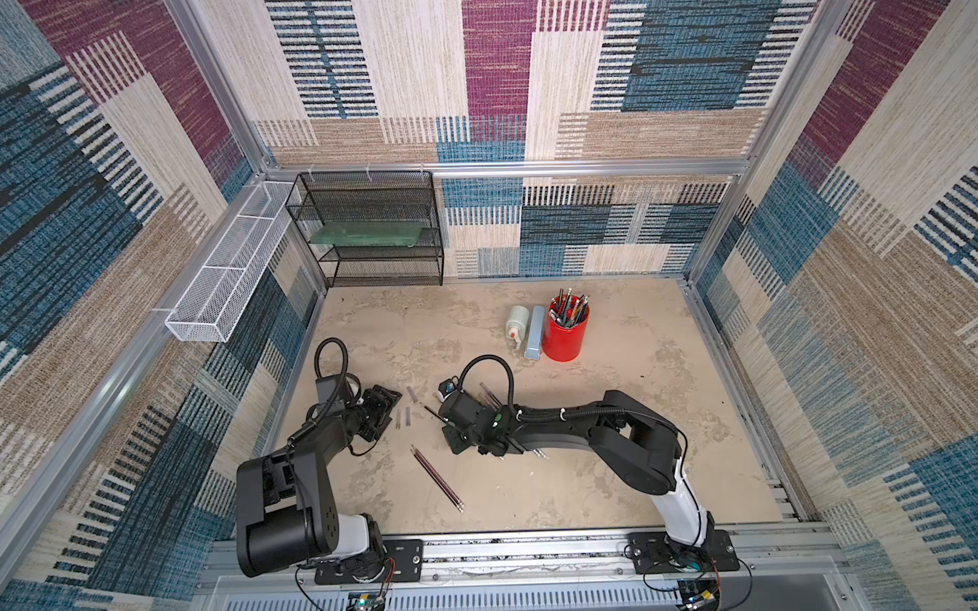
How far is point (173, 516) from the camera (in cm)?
68.6
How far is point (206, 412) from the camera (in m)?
0.767
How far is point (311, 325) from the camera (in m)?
1.190
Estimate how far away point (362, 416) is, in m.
0.791
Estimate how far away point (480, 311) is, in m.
1.154
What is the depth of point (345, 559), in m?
0.635
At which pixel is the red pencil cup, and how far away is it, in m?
(561, 346), 1.040 m
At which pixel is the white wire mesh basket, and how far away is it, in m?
(209, 310), 0.713 m
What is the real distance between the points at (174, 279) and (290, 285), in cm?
39.9
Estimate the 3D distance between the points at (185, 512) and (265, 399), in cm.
28.9
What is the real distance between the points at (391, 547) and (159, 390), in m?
0.505
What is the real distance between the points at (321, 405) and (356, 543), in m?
0.251
